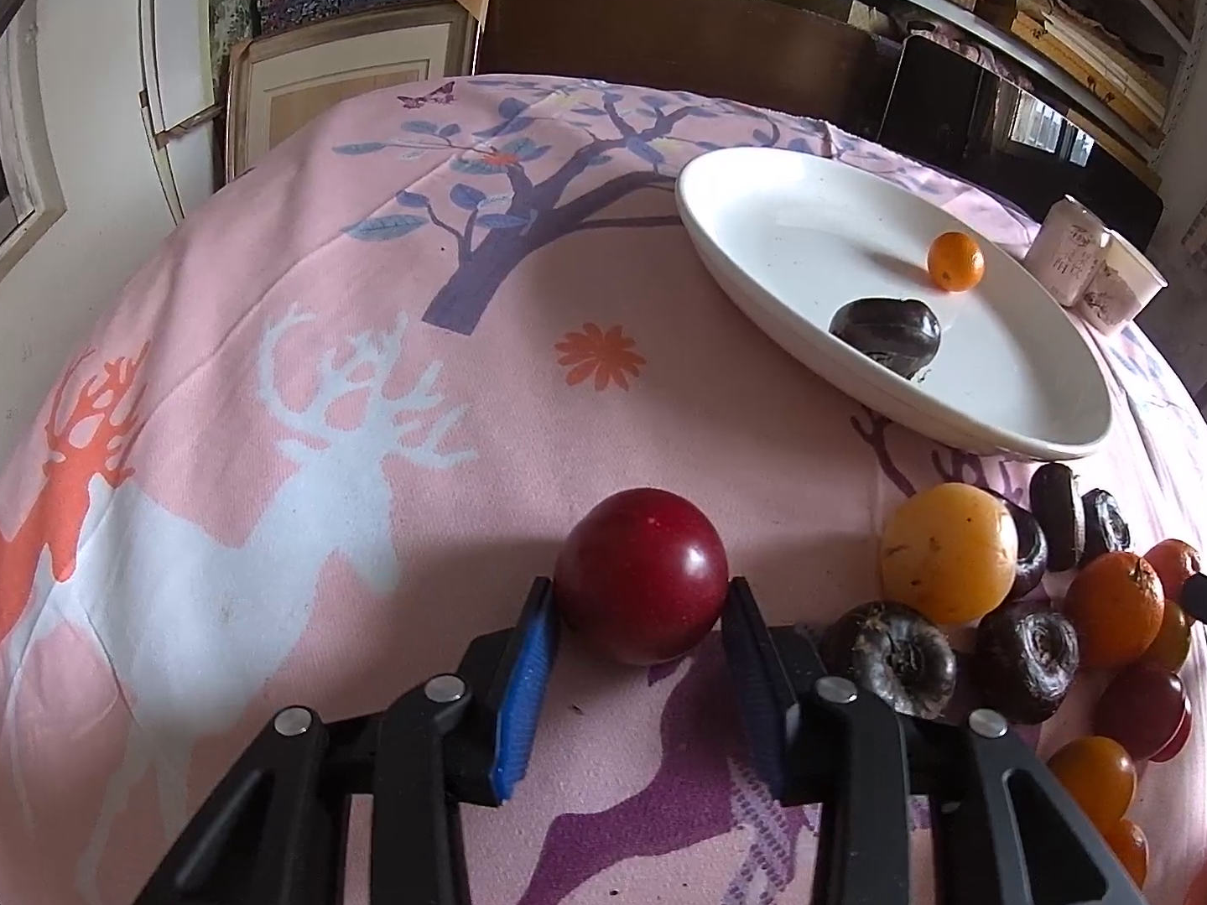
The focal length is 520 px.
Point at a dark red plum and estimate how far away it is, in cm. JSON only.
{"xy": [642, 574], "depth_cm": 10.0}
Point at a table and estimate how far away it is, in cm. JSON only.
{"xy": [311, 351], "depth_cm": 16.1}
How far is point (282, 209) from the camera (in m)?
0.211
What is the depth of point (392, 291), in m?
0.189
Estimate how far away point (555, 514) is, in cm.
14.3
